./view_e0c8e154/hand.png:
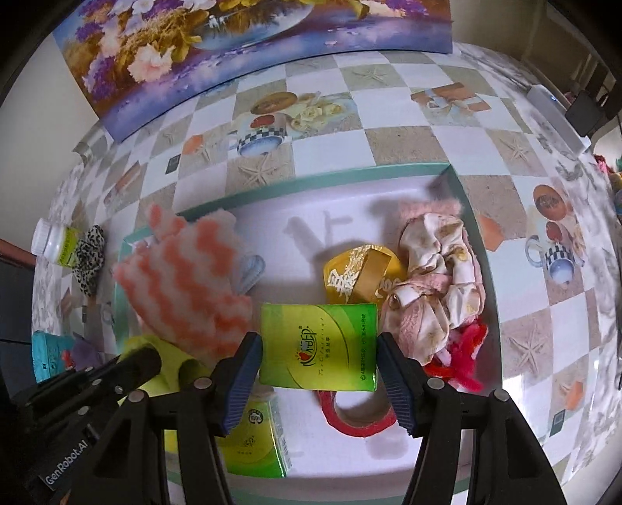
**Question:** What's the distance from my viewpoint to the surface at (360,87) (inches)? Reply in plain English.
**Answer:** It's 7.7 inches away.

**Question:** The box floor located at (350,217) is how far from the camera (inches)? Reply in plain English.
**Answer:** 6.6 inches from the camera.

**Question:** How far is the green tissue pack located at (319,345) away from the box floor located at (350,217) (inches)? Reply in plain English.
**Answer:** Straight line: 3.7 inches.

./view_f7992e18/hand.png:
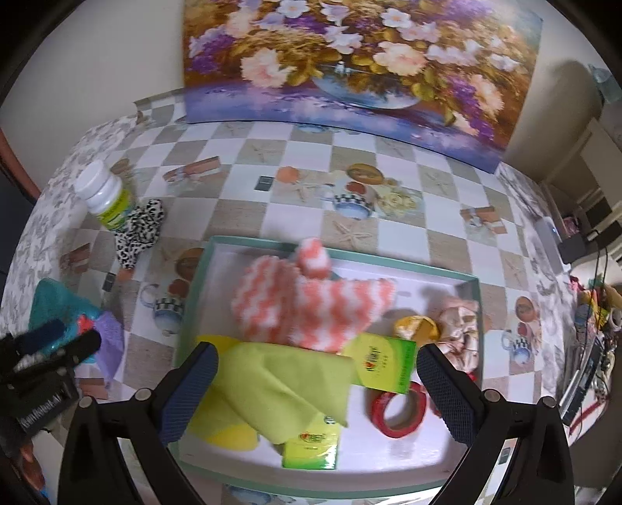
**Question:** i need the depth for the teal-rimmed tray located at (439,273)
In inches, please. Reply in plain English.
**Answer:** It's about 9.0 inches away.

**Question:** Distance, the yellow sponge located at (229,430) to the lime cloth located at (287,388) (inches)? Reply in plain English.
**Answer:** Around 2.7 inches, point to point.

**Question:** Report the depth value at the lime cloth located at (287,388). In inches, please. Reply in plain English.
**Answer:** The camera is 5.9 inches from the lime cloth located at (287,388).

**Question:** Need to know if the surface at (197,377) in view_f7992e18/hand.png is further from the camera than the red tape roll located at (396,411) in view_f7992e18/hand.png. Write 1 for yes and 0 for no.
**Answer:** 0

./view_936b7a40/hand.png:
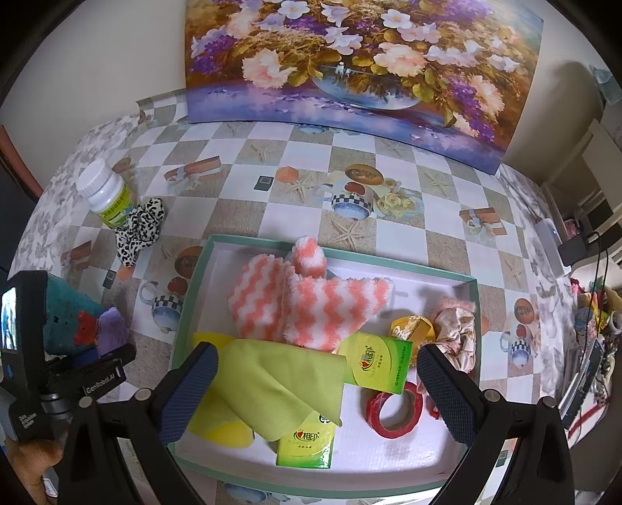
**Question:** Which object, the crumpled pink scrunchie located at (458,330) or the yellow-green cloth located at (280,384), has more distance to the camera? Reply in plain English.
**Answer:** That's the crumpled pink scrunchie.

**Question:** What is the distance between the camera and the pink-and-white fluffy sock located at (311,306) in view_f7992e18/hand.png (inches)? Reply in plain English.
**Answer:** 5.6 inches from the camera.

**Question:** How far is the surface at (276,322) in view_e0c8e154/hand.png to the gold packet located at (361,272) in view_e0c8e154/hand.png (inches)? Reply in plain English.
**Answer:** About 2.2 inches, straight-line.

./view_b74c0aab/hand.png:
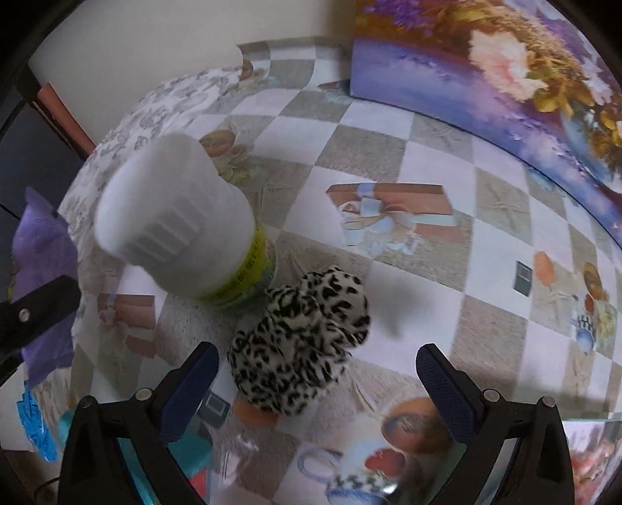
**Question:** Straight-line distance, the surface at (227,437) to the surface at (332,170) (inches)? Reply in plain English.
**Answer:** That's roughly 8.1 inches.

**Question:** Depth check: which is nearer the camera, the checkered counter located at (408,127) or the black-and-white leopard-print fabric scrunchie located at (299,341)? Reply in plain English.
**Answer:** The black-and-white leopard-print fabric scrunchie is closer.

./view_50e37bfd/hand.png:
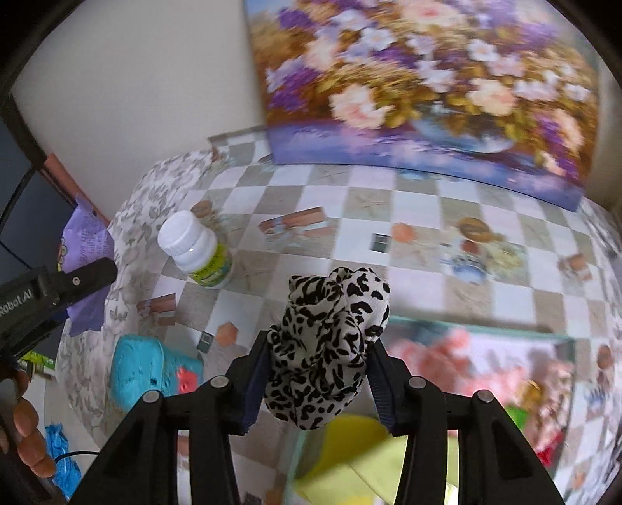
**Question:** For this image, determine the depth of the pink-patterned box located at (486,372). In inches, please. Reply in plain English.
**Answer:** About 7.1 inches from the camera.

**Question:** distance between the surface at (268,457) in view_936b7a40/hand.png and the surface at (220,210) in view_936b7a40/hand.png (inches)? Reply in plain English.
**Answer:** I get 10.8 inches.

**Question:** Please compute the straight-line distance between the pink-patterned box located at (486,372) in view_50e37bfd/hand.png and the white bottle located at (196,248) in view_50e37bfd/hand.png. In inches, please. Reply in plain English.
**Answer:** It's about 12.8 inches.

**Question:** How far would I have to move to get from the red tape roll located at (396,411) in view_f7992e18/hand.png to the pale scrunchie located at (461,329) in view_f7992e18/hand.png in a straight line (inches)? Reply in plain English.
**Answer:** It's about 4.0 inches.

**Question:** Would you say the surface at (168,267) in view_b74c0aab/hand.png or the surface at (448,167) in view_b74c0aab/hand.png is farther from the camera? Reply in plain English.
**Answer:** It's the surface at (448,167) in view_b74c0aab/hand.png.

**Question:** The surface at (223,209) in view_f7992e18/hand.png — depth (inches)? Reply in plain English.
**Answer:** About 10.4 inches from the camera.

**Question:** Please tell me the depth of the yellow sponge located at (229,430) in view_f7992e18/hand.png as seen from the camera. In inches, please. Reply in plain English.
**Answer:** About 6.0 inches.

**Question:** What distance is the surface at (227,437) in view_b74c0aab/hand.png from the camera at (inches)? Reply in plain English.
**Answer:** Close to 4.8 inches.

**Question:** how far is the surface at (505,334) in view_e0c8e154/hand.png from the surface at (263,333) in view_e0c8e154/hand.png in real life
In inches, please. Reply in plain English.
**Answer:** Roughly 6.6 inches.

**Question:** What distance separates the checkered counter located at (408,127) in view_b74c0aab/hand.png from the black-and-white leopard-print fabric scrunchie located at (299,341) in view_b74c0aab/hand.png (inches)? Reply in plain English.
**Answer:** Approximately 8.2 inches.

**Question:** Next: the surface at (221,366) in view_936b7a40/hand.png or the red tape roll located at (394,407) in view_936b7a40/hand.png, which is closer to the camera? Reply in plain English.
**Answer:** That would be the surface at (221,366) in view_936b7a40/hand.png.

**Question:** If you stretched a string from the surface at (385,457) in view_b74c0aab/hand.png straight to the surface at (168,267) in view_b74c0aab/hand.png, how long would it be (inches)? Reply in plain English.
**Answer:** About 6.0 inches apart.

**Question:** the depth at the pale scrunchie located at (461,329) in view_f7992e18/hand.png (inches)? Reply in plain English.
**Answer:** That's 7.7 inches.

